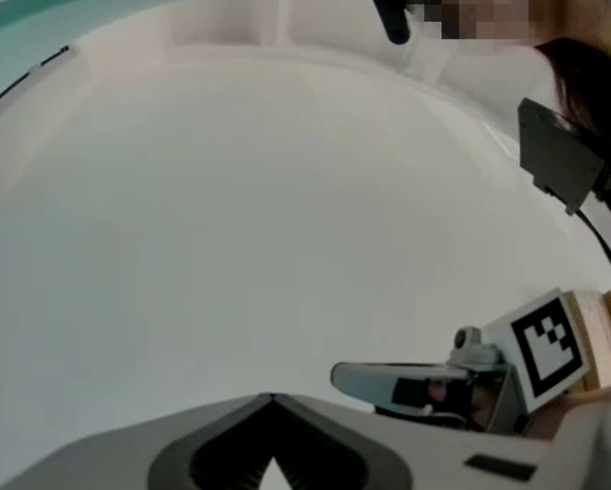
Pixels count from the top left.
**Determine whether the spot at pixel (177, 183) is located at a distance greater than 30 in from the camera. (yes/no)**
No

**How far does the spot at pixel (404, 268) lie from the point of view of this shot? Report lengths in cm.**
It's 42.5 cm away.

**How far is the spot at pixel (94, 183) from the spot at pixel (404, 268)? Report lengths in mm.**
Just about 822 mm.

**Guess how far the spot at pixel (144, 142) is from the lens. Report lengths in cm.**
Around 55.5 cm.

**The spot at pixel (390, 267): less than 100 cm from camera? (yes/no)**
Yes

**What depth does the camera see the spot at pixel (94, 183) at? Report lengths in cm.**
I'd say 46.1 cm.

